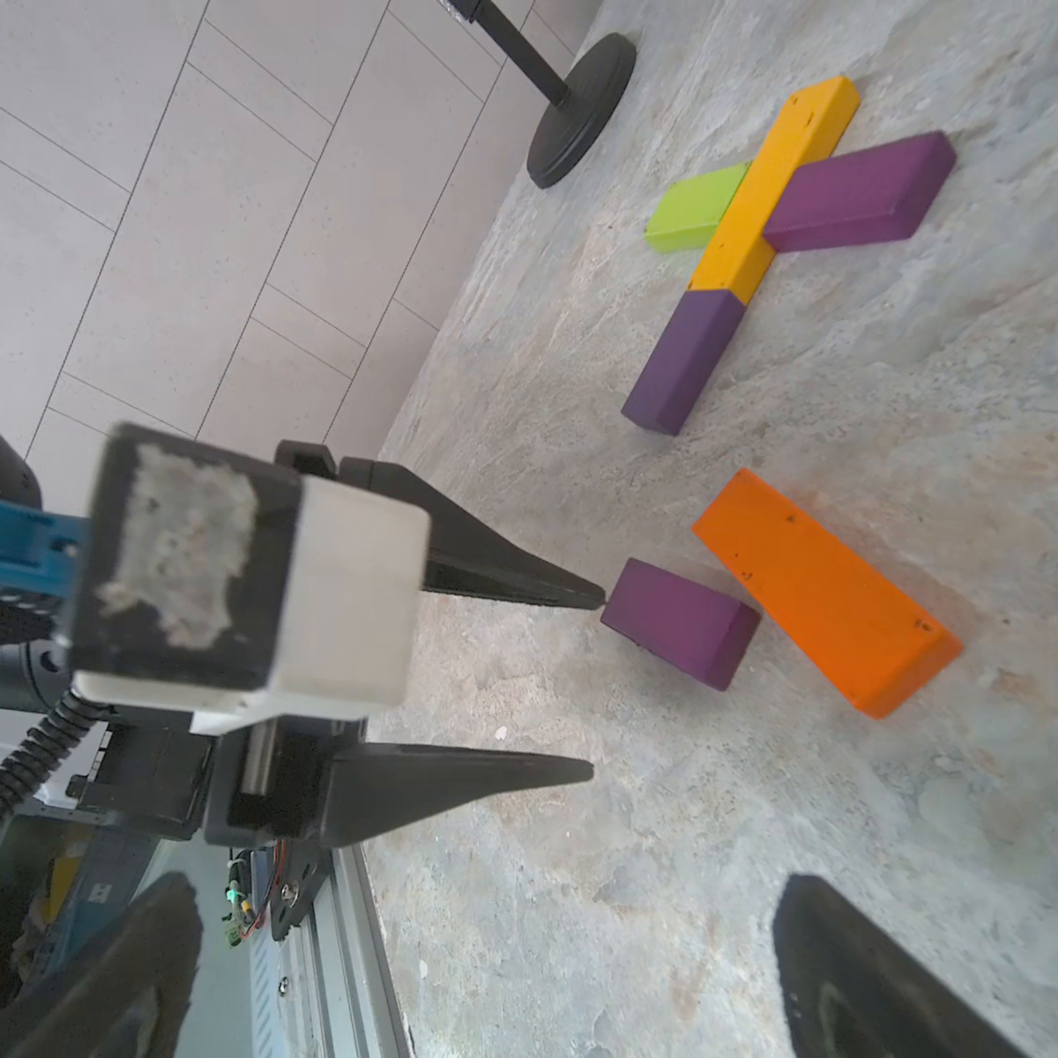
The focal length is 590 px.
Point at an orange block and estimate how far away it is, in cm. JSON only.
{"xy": [874, 641], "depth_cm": 16.3}
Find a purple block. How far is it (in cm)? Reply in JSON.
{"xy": [680, 619], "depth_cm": 22.2}
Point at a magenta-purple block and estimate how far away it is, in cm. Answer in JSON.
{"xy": [703, 324], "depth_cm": 27.0}
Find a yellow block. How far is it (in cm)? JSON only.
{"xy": [808, 126], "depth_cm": 25.9}
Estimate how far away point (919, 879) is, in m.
0.149
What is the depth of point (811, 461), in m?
0.217
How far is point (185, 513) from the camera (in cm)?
8.0
